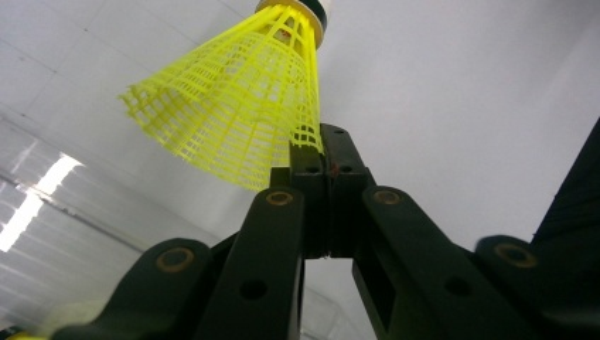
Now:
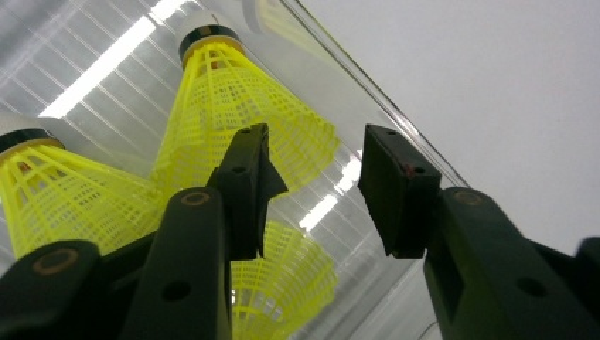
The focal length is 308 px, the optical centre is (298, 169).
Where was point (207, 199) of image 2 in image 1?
on the gripper
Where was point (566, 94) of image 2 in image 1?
[437, 160]
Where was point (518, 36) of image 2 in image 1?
[381, 124]
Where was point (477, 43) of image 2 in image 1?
hidden
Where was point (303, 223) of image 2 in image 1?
hidden
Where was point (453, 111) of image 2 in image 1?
hidden
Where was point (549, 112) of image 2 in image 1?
[426, 178]
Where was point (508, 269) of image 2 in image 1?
on the gripper
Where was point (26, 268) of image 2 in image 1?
on the gripper
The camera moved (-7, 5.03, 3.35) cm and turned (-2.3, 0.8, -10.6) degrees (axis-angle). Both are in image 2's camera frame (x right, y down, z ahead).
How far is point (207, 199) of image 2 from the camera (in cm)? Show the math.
In image 1: it moves with the camera, so can't triangulate
Estimated depth ≈ 7.6 cm
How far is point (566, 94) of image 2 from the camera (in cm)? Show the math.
In image 1: (437, 160)
Lens distortion: small
Without the rotation = (437, 160) rotated by (2.3, -0.8, 10.6) degrees = (432, 173)
Disparity in x = 432 − 566 = -134 px
Pixels from centre = 432 − 298 = 134 px
Depth = (focal length × move right − pixels from centre × move ahead) / disparity = (308 × (-7) − 134 × 3.35) / (-134) = (-2156 − 448.9) / (-134) = -2604.9 / (-134) = 19.4 cm
